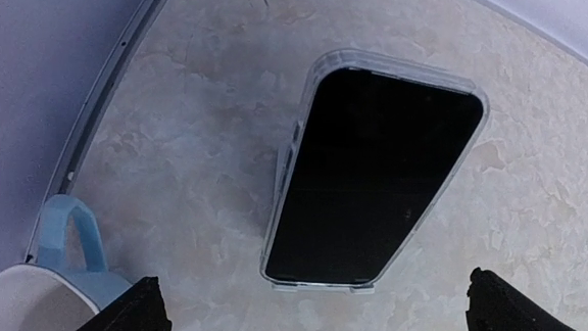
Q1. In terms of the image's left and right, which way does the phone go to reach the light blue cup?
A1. left

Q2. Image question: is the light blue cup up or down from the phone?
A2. down

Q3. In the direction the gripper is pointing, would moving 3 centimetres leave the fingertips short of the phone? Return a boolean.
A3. true

